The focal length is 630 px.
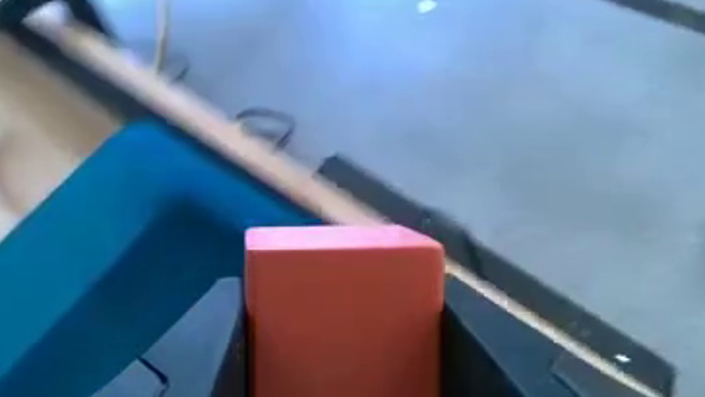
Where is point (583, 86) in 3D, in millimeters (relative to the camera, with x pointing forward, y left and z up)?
(1538, -529, 261)

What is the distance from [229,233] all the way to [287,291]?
11.27 inches

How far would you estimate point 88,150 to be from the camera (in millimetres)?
412

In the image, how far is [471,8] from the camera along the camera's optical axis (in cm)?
170.7

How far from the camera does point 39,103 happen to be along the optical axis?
44.0 centimetres

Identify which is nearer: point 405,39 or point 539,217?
point 539,217

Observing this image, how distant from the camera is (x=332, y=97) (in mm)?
1560

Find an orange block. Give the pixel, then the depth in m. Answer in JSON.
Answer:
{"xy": [345, 334], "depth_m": 0.093}

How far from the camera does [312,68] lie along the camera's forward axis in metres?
1.620

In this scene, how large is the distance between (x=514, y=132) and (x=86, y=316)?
125.6 centimetres

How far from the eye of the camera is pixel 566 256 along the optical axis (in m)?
1.293

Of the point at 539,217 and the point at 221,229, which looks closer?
the point at 221,229

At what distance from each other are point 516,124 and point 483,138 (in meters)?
0.085

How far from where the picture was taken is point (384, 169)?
1436mm

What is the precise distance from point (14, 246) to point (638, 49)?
1.588 meters

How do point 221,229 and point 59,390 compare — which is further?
point 221,229

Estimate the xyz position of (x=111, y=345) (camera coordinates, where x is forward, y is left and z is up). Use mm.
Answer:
(335, 134, -82)

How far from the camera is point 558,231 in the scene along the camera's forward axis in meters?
1.327
